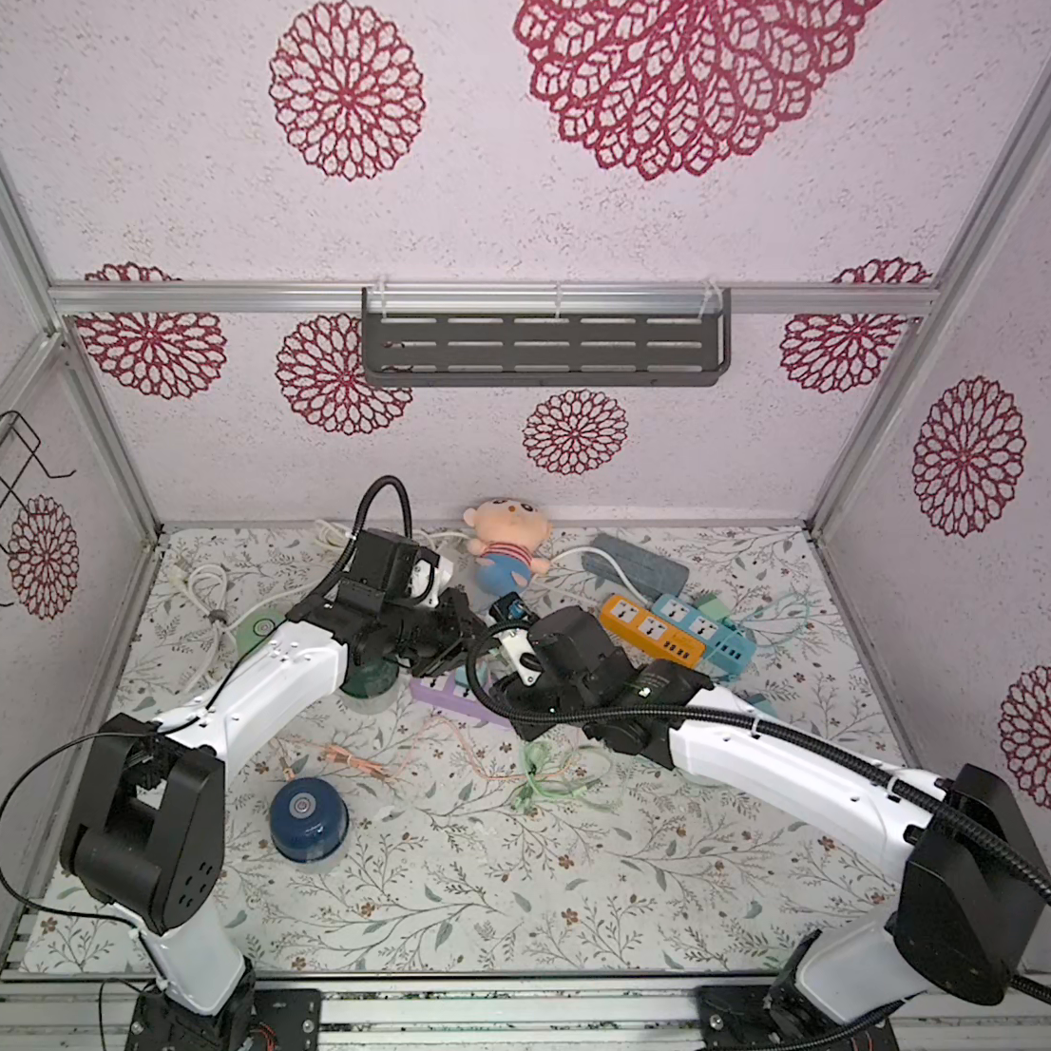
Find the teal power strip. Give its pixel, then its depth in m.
(730, 648), 1.042 m
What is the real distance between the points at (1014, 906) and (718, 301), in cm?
75.9
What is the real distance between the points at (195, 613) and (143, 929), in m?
0.683
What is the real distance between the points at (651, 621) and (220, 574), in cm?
69.0
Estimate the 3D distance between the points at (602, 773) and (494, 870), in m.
0.196
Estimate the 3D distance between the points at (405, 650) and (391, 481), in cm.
18.2
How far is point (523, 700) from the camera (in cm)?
73.8
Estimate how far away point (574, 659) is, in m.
0.635
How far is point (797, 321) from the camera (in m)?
0.997
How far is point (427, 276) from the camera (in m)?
0.941
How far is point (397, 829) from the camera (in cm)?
90.2
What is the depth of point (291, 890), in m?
0.853
